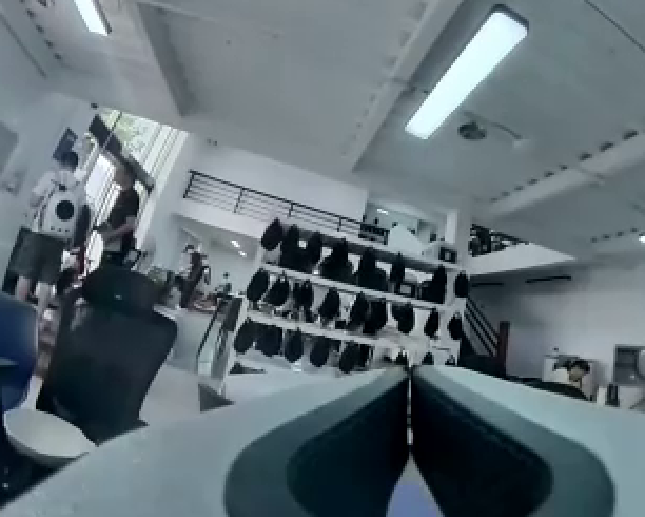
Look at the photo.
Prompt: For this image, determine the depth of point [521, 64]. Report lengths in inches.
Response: I'd say 59.7 inches.

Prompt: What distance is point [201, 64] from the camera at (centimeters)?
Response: I'd estimate 254.6 centimeters.

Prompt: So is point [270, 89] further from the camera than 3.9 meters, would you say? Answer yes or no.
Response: no

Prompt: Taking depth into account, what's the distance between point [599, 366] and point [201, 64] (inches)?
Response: The distance is about 274.4 inches.

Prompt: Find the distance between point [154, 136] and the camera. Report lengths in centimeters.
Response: It's roughly 610.1 centimeters from the lens.

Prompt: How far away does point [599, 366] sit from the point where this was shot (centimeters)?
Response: The depth is 406.3 centimeters.

